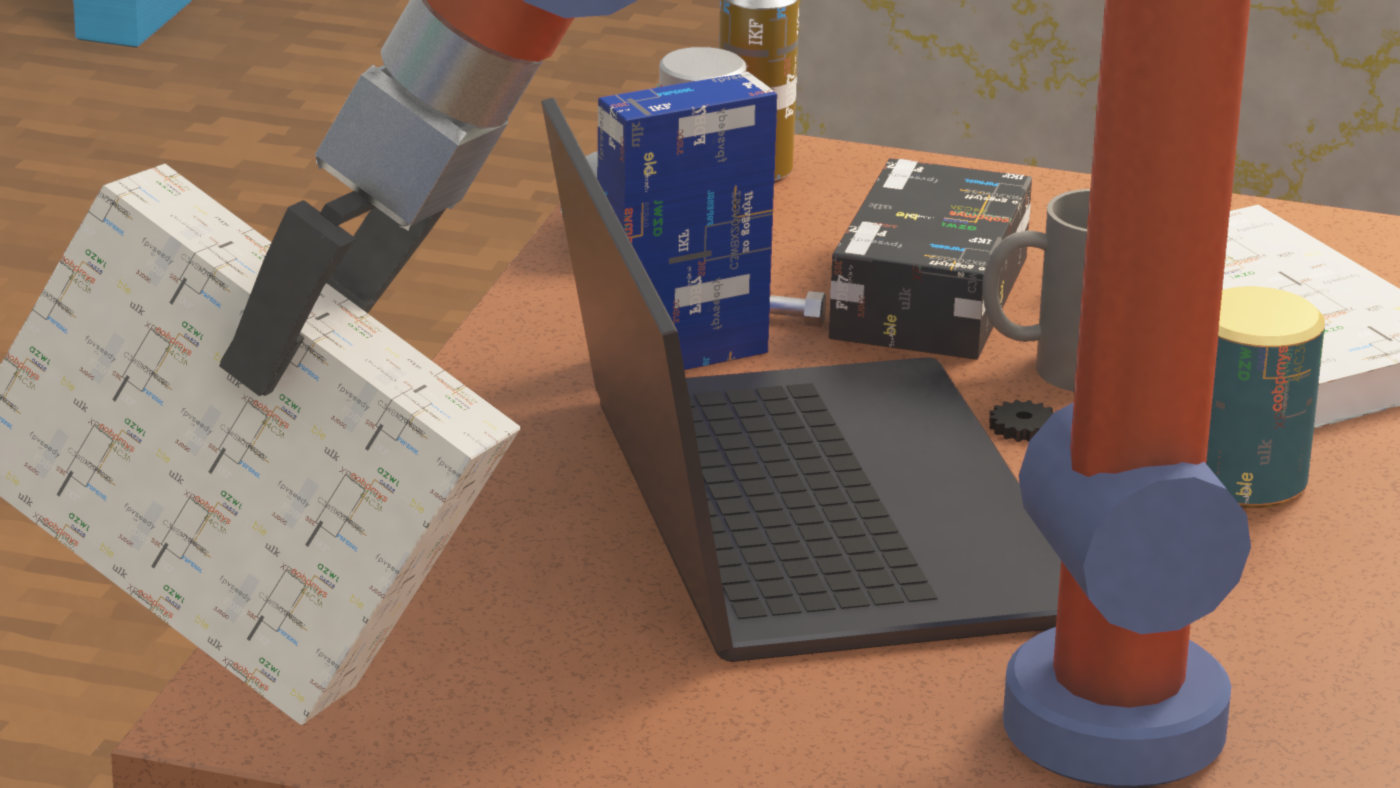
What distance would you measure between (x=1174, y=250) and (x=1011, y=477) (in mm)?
400

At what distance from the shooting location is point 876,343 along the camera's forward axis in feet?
7.700

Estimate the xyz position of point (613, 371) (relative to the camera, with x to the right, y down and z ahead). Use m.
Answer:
(-0.049, -0.013, 2.152)

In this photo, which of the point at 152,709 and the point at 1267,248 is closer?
the point at 152,709

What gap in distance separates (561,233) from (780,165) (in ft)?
0.559

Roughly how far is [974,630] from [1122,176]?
13.38 inches

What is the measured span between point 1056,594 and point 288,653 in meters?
0.501

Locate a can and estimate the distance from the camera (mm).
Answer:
(1265, 394), 2133 mm

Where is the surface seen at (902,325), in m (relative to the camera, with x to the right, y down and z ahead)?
(0.125, -0.042, 2.337)

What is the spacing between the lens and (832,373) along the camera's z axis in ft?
7.499

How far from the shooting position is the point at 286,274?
5.395ft

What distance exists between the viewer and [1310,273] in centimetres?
238.7

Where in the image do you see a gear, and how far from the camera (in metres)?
[1018,419], 2.246 metres

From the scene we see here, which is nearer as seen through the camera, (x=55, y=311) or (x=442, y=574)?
(x=55, y=311)

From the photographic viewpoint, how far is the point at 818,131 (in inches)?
116.10

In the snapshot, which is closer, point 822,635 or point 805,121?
point 822,635

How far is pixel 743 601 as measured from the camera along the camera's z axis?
2.037 meters

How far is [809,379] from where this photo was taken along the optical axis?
2278mm

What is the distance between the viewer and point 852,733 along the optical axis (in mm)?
1943
